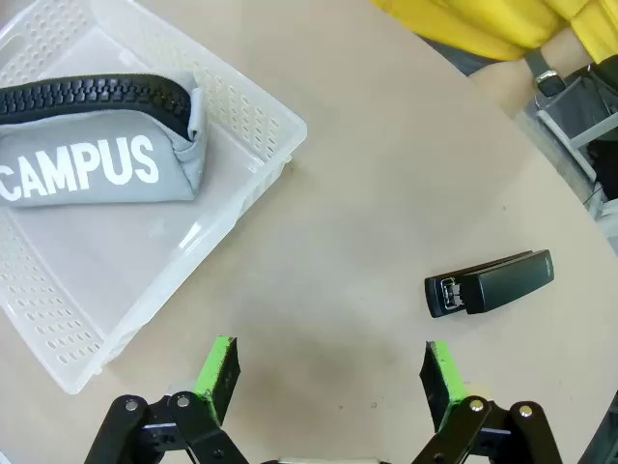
Prompt: Please report the distance between the lens and the point at <69, 428>. Measure in centimeters. Just the number.
Response: 23

Prompt: Looking at this photo, what's the depth of the point at <586, 150> (centimeters)? Just the number.
Response: 112

Prompt: Quick check: how far is the point at <516, 337> from the point at <539, 443> (centimeters)? Just the number.
Response: 20

Prompt: When you look at this photo, can you tell me which of the two, the point at <507, 222> or the point at <10, 281>, is positioned farther away from the camera that took it?
Response: point at <507, 222>

Prompt: Could you estimate how much farther the point at <516, 337> is from the camera than the point at <539, 443> (centimeters)? Just the number.
Response: 17

Prompt: Guess how far the point at <285, 432> is from the lens. Measure in centimeters. Just the number.
Response: 23

Prompt: Please give distance of the point at <285, 432> from the point at <10, 281>. Measure in centimeters. Just the number.
Response: 22

